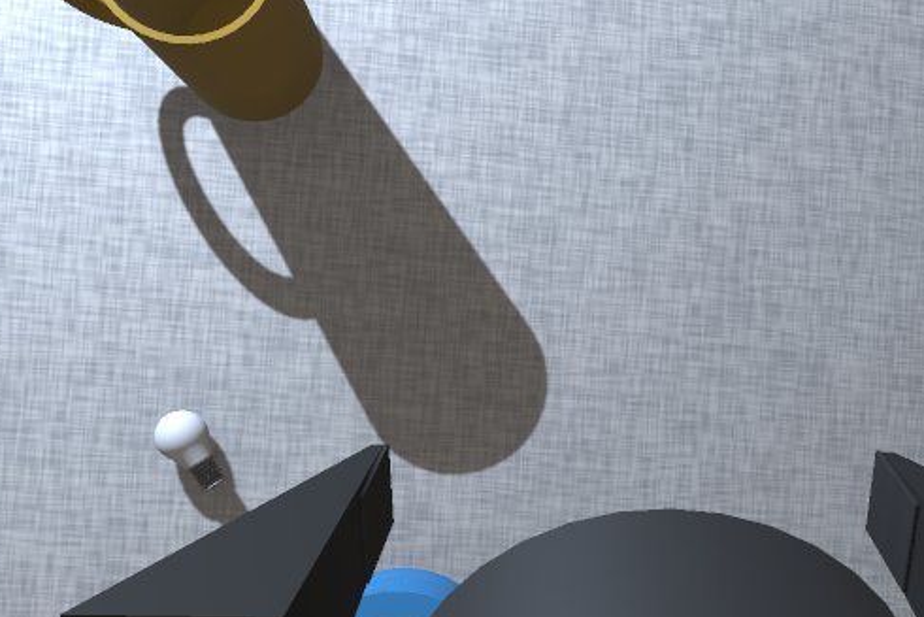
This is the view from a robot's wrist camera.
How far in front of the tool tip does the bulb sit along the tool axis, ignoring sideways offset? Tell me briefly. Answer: Approximately 9.4 inches.
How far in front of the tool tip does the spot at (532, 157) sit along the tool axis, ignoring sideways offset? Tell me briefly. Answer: Approximately 12.9 inches.
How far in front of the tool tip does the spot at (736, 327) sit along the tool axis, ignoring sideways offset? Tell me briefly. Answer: Approximately 12.2 inches.
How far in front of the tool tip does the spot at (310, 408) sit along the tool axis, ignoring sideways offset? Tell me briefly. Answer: Approximately 10.6 inches.
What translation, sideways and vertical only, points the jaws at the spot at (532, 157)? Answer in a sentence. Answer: Shift 1.4 inches to the left and 1.0 inches up.
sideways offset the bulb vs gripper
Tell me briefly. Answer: From here, 7.8 inches to the left.
